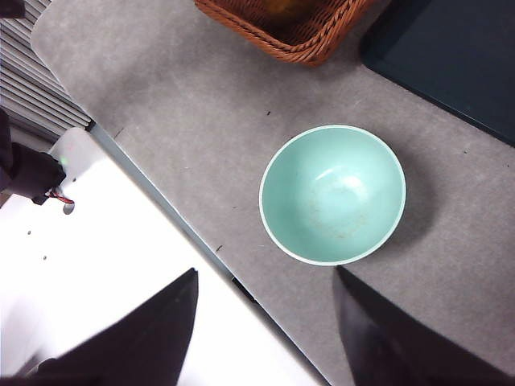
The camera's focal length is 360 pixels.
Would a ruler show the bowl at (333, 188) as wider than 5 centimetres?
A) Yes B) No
A)

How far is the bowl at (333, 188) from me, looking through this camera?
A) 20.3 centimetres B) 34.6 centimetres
B)

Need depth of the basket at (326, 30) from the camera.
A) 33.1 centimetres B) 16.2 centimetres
A)

